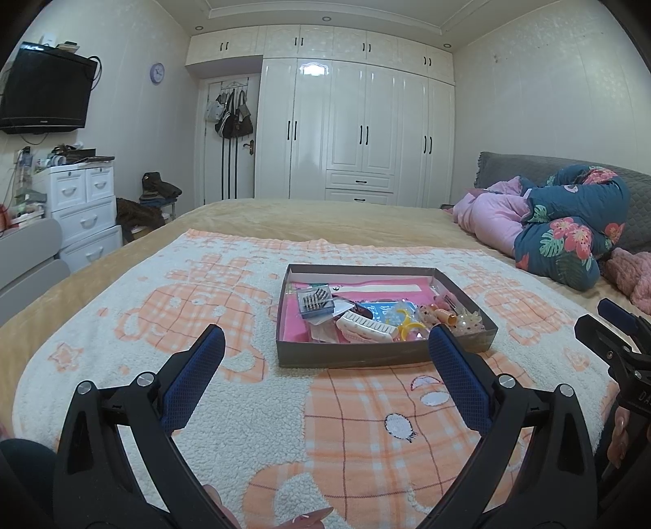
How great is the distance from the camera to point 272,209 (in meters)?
1.295

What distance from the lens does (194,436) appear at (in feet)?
0.512

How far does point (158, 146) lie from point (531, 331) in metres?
3.009

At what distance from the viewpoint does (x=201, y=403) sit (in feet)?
0.631

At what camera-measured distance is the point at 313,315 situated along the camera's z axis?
30.7 cm

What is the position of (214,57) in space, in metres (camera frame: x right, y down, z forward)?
(-1.321, -2.397, 2.041)

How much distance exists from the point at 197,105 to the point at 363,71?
225.0cm

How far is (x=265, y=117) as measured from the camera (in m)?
2.404

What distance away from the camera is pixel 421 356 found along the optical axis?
0.916ft

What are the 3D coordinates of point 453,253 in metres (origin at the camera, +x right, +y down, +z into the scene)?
(0.418, -0.020, 0.742)

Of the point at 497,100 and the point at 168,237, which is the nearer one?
the point at 168,237

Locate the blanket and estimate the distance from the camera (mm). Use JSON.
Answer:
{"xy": [228, 407], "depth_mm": 196}

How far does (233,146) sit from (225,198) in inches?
28.38

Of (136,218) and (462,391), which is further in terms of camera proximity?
(136,218)

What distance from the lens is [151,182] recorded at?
186.7cm

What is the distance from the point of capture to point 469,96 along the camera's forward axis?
6.954ft

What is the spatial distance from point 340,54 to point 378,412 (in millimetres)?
3194

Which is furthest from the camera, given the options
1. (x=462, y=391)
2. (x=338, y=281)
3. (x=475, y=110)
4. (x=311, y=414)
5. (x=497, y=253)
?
(x=475, y=110)
